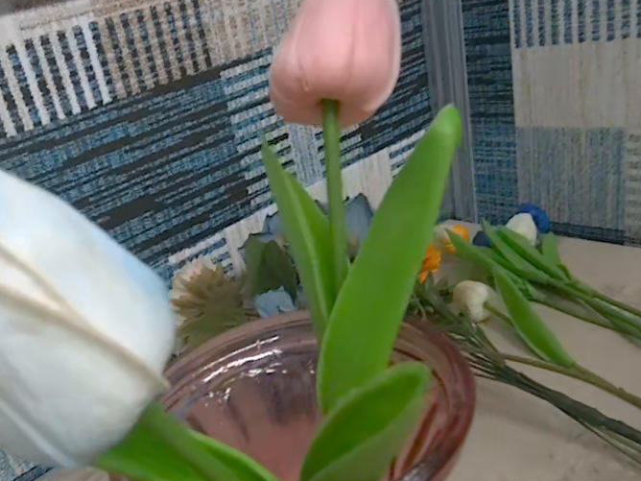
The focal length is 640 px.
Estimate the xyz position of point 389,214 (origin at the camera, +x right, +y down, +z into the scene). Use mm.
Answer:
(17, -5, 165)

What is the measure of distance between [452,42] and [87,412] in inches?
31.42

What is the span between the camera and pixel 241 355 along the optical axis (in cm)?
20.8

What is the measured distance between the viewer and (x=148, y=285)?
10.9 cm

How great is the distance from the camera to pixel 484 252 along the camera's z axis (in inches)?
26.94

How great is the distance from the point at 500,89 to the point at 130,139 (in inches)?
18.11

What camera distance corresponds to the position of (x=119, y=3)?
0.573 m

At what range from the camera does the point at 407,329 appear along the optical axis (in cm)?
19.7

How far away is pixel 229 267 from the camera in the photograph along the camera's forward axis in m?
0.679

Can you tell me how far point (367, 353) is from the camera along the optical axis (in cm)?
16.2

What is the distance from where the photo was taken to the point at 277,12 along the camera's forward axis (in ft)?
2.272

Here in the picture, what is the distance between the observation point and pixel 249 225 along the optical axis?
693mm

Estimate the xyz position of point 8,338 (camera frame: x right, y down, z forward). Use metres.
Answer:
(-0.044, 0.013, 0.088)

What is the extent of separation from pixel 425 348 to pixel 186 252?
0.482 m

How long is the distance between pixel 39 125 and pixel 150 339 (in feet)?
1.579

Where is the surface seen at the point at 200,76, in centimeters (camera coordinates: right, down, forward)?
(-11.7, -14.1, 63.5)
